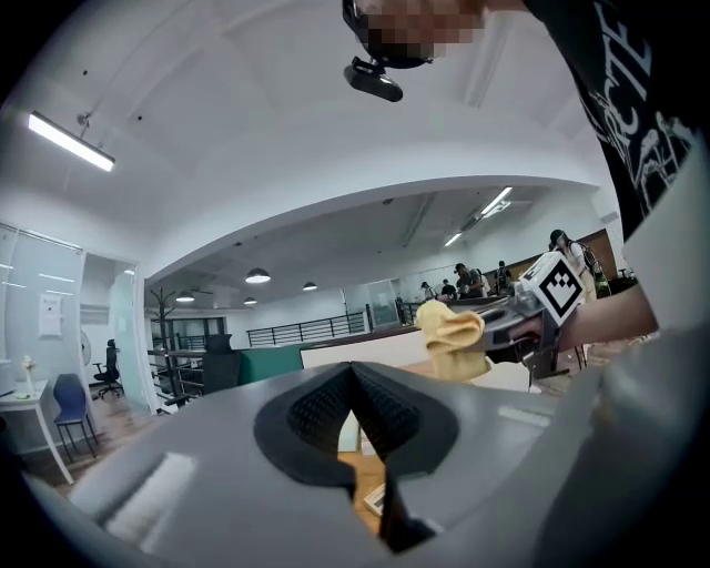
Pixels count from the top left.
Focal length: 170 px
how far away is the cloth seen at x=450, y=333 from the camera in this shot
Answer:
0.21 m
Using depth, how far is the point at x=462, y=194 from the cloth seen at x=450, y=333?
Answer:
4.59 m
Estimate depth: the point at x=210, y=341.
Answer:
1.24 m
